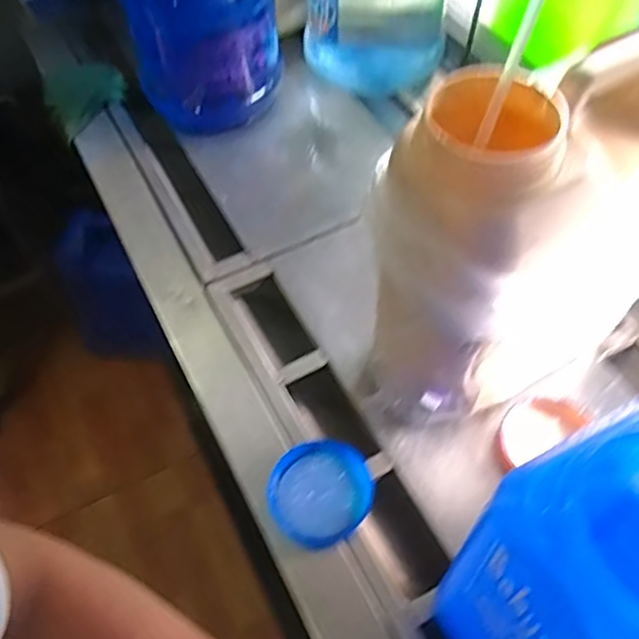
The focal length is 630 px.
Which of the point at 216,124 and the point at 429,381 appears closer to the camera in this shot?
the point at 429,381

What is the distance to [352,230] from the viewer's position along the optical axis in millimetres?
1040

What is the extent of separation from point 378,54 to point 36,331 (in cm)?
103.5

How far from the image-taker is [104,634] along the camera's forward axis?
1.219ft

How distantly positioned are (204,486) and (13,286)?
675 mm

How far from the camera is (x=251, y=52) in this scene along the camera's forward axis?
3.713 ft

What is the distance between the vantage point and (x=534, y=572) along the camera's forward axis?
0.40m

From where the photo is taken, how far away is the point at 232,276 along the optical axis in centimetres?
101.3

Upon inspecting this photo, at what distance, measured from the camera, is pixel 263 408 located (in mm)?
879

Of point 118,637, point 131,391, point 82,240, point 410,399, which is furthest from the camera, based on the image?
point 131,391

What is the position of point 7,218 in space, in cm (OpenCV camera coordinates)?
(-92.9, -29.8, 188.8)

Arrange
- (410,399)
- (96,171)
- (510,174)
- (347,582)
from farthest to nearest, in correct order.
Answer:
(96,171), (410,399), (347,582), (510,174)

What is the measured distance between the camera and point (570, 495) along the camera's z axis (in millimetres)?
372

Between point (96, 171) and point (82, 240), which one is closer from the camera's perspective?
point (96, 171)

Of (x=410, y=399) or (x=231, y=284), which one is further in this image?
(x=231, y=284)

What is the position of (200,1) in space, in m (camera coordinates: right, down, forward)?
(-0.192, -0.512, 1.047)

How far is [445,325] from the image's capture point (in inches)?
26.21

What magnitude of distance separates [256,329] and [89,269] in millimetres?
687

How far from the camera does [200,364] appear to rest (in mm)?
930

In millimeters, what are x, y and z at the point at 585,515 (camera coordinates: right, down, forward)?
(153, 113, 363)

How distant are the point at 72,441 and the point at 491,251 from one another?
1330 millimetres

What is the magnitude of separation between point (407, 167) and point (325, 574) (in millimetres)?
472

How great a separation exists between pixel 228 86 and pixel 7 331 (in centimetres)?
85.3
